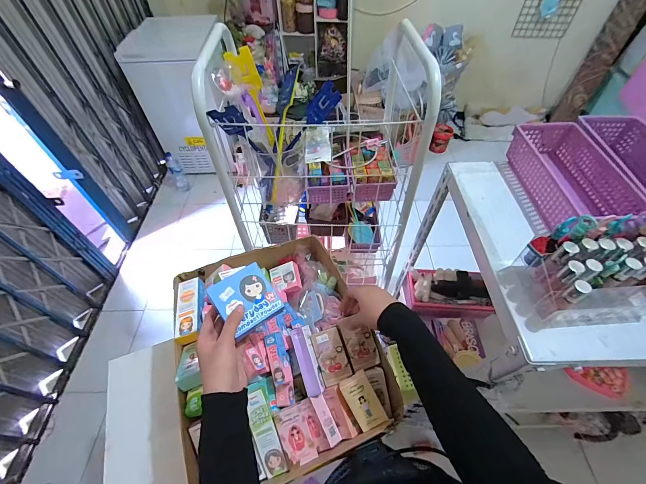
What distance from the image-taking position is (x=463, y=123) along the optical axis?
242.3 cm

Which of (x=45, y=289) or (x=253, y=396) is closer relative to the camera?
(x=253, y=396)

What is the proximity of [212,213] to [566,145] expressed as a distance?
6.234 ft

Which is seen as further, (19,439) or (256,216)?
(19,439)

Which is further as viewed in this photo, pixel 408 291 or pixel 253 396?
pixel 408 291

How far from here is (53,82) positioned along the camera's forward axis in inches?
53.87

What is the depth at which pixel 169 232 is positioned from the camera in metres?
1.961

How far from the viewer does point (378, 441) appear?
1.530 feet

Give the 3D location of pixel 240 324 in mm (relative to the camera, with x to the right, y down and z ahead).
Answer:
(-118, 118, 432)

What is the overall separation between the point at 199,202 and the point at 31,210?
0.964 m

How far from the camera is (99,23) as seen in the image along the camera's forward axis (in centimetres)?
162.5

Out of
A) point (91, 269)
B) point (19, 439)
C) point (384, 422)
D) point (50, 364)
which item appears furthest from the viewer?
point (91, 269)

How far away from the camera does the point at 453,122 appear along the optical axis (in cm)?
239.4

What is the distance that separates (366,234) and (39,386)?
59.73 inches

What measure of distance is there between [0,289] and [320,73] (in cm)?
211.0

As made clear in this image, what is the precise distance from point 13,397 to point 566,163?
6.382 ft

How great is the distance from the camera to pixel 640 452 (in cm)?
119.2

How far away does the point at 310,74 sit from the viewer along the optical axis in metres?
2.183

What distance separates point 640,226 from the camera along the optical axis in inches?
15.06

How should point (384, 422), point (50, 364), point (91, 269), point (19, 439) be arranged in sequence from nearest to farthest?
point (384, 422) → point (19, 439) → point (50, 364) → point (91, 269)

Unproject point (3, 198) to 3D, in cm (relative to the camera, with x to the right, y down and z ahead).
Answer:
(-122.4, -16.5, 115.5)

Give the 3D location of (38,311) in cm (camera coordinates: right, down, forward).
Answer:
(-120.8, 29.7, 128.0)

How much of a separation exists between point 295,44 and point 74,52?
1.257 metres
